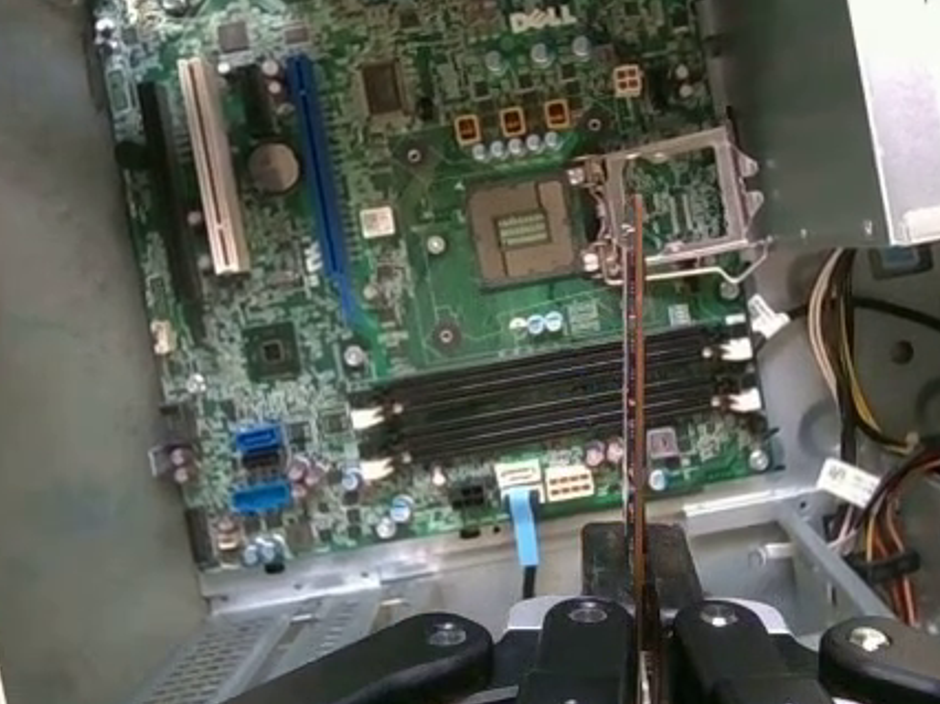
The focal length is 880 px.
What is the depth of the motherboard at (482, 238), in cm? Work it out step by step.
Actual span ≈ 25.0 cm
Edge pixels: (143, 282), (756, 204)
Span in pixels = √((756 - 143)² + (282 - 204)²) = 618 px
Depth = focal length · actual span / span in pixels = 880 · 25.0 / 618 = 35.6 cm
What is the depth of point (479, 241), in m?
0.357
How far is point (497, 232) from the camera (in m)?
0.357
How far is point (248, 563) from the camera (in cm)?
35.9
